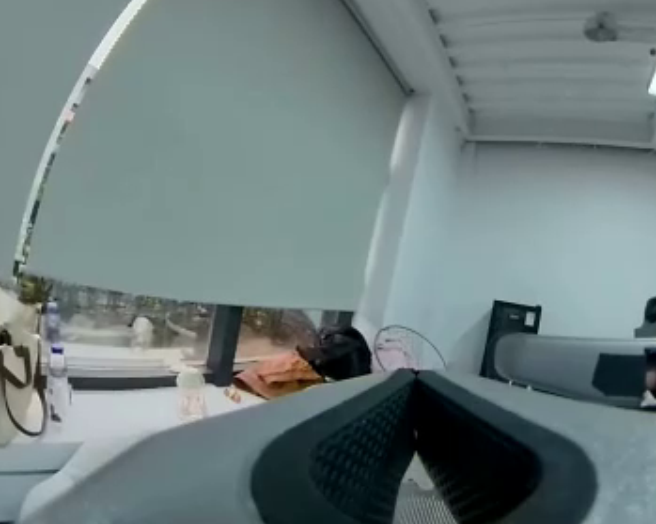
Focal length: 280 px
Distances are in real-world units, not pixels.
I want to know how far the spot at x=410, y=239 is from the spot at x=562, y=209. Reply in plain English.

That's roughly 1.58 metres.

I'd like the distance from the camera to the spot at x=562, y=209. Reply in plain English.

It's about 2.01 metres away.

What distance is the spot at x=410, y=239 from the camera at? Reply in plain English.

2.01 metres, roughly.

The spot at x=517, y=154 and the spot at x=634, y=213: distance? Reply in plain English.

About 1.33 metres apart.

